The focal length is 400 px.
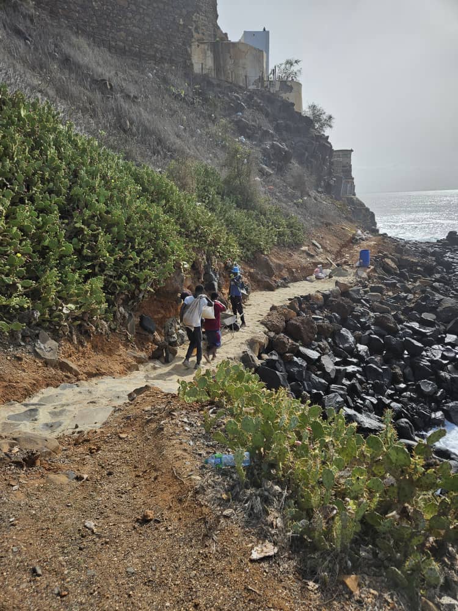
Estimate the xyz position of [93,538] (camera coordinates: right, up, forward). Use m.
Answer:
(-0.82, -1.40, 2.40)

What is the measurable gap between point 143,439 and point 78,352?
2519 mm

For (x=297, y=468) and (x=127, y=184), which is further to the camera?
(x=127, y=184)

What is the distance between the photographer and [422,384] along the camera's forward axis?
8398 millimetres

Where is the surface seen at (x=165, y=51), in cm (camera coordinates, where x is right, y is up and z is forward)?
(-387, 1539, 2423)

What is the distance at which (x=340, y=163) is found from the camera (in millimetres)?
41562

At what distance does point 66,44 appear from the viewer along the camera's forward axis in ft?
61.1

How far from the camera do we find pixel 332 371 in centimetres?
816

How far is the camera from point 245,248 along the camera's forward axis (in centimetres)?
1329

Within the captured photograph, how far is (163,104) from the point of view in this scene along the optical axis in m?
20.7

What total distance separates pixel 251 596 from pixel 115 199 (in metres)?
7.00

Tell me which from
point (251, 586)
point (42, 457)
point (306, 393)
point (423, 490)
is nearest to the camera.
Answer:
point (251, 586)

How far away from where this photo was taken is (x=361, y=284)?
49.4 feet

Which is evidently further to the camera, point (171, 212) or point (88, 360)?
point (171, 212)

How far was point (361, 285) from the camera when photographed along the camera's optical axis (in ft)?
49.0

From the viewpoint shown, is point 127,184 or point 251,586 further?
point 127,184

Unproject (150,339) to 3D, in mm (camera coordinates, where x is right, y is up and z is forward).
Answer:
(-1374, -594, 6996)

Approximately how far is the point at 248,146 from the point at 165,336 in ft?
69.1

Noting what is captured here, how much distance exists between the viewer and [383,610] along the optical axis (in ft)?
6.94

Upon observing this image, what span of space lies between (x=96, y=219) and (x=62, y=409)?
379cm

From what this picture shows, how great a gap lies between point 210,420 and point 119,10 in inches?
1021

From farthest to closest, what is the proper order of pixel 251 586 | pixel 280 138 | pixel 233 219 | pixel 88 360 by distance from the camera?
pixel 280 138 → pixel 233 219 → pixel 88 360 → pixel 251 586

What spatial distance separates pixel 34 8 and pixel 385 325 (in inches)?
854
